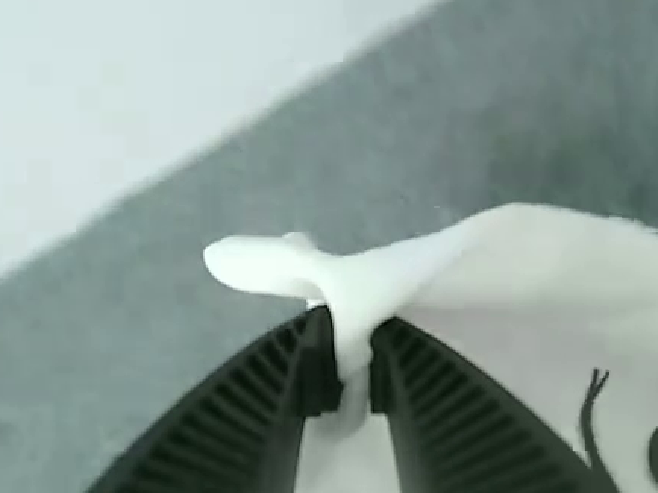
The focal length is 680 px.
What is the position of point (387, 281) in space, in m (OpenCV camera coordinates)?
(0.012, 0.007, 0.136)

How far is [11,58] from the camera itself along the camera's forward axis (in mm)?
361

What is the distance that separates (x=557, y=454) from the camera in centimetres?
8.9

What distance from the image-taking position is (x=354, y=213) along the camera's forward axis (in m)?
0.406

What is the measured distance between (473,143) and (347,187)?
3.15 inches

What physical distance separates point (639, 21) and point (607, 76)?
3.8cm

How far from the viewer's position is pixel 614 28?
0.375m

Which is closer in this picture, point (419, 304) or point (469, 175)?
point (419, 304)

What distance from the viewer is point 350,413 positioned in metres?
0.136

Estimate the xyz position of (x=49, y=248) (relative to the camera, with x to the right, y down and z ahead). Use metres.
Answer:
(-0.188, 0.000, 0.484)

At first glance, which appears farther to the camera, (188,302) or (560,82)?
(188,302)

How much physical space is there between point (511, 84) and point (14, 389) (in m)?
0.367

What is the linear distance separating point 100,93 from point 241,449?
1.114ft

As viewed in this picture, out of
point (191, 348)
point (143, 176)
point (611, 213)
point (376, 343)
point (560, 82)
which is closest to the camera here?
point (376, 343)

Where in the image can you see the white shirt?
(543,284)

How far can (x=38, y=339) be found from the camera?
0.471 m

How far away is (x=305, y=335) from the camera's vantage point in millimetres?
123

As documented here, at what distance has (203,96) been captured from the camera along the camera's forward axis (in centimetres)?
41.9
